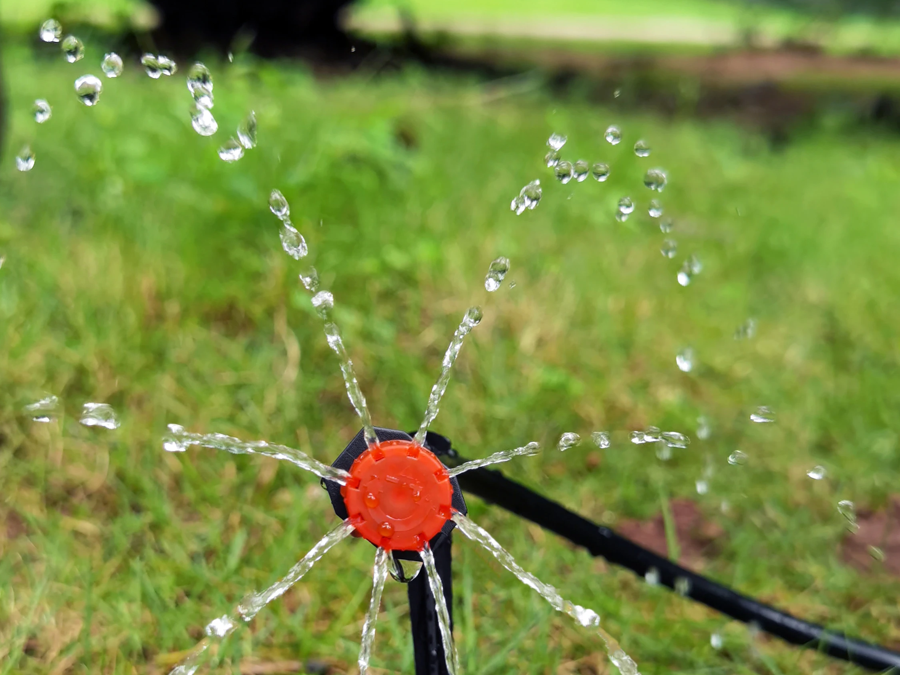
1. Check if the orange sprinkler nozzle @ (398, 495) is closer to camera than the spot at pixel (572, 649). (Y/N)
Y
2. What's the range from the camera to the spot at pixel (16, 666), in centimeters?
The spot at pixel (16, 666) lies at roughly 38.8 centimeters from the camera.
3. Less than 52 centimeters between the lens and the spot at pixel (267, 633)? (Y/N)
Y
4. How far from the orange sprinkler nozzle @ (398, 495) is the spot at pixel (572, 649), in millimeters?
In the real scene, the spot at pixel (572, 649) and the orange sprinkler nozzle @ (398, 495) are separated by 164 millimeters, point to point.
